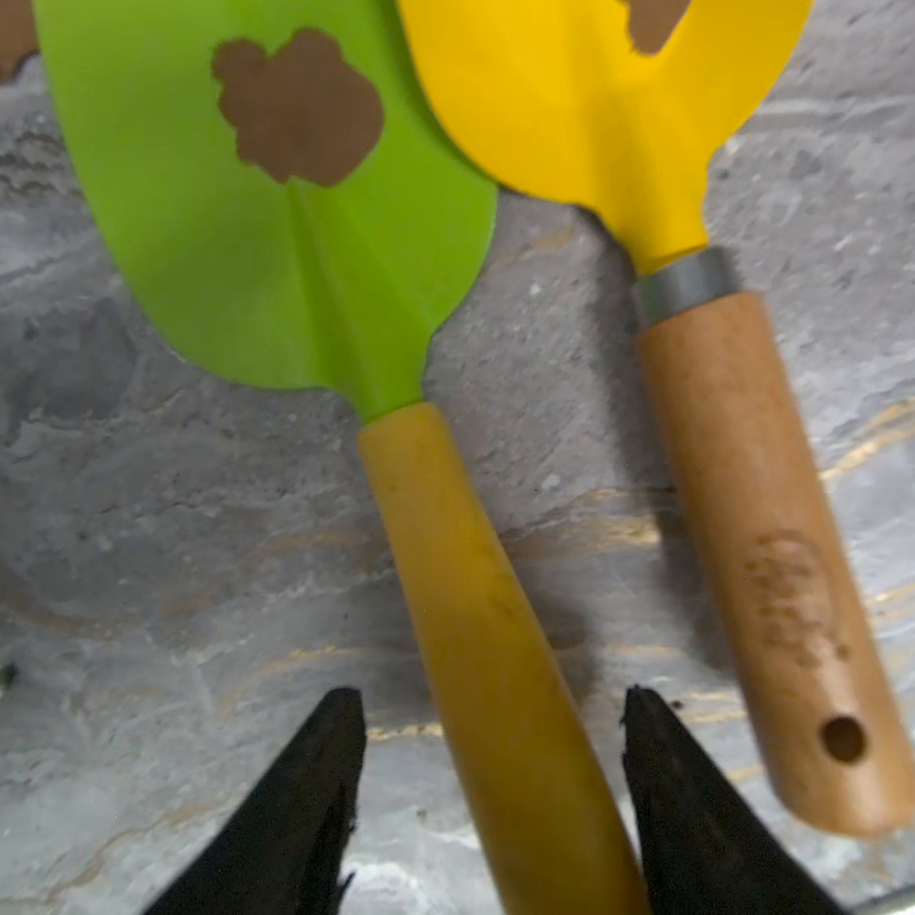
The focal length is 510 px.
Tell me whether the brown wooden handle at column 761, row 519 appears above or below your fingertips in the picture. The brown wooden handle at column 761, row 519 appears above the fingertips in the picture.
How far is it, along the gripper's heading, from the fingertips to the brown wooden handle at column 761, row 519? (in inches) 0.2 in or so.
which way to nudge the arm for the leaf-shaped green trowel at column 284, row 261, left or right The leaf-shaped green trowel at column 284, row 261? left.
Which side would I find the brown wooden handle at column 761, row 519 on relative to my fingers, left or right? For the brown wooden handle at column 761, row 519, it's right.
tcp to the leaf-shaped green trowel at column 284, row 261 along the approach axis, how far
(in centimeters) About 4.3 cm, forward only.
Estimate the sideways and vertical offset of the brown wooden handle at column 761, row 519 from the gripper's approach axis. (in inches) Go 1.7 in right and 1.6 in up.
